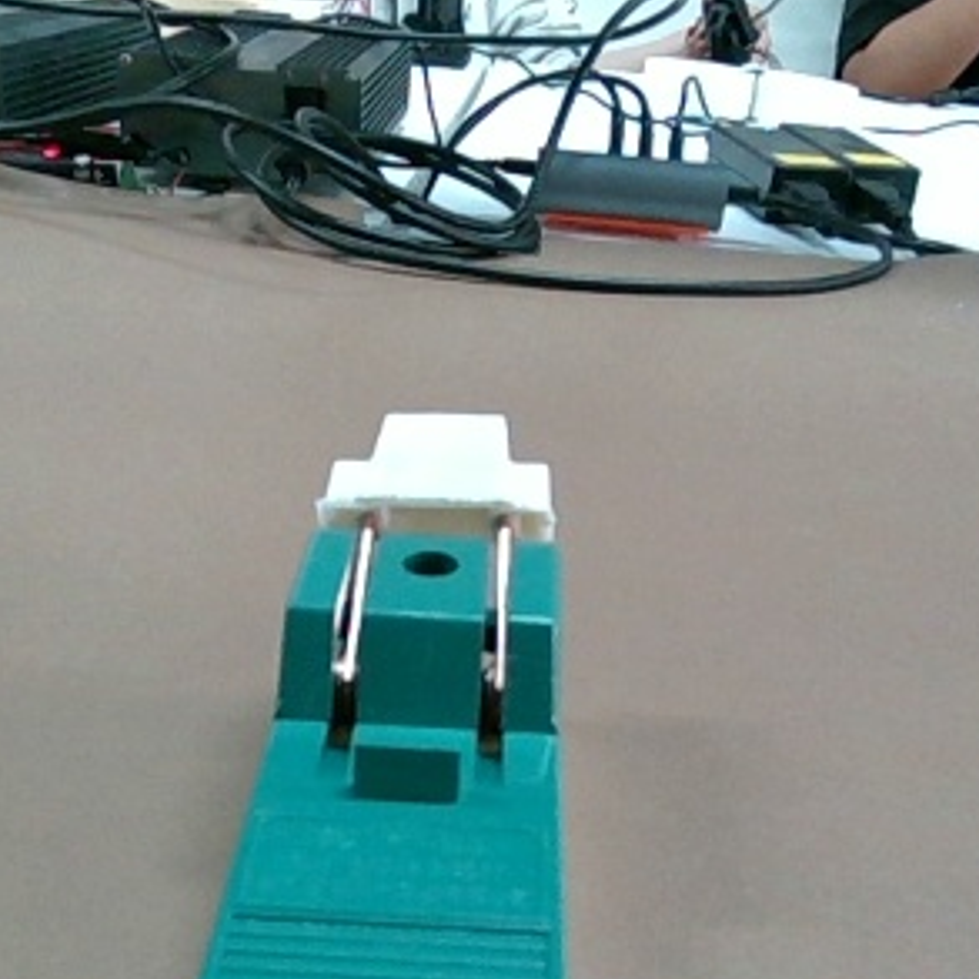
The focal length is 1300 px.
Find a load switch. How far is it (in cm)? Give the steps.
Location: (395, 923)
Edges: (238, 847), (563, 847)
Span in pixels = 563 - 238 = 325 px
Actual span ≈ 4.2 cm
Distance = focal length × actual span / span in pixels = 1300 × 4.2 / 325 = 16.8 cm
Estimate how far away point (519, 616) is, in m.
0.190
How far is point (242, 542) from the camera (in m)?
0.309
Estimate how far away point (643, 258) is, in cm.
56.5
